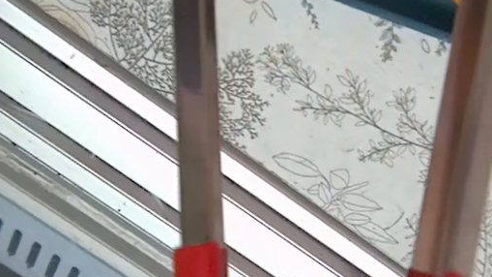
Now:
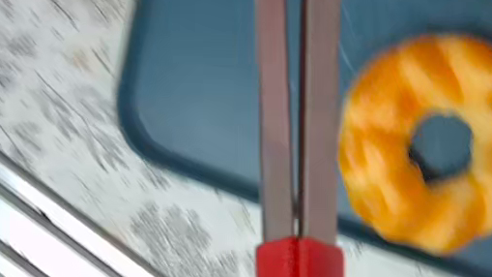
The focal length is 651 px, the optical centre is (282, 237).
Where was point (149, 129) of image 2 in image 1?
out of view
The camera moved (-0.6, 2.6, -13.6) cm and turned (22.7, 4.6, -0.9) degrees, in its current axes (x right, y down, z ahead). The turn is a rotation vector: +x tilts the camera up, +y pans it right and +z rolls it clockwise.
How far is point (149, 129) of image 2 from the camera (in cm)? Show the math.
Same point in image 1: out of view, so can't triangulate
Depth ~ 38.9 cm
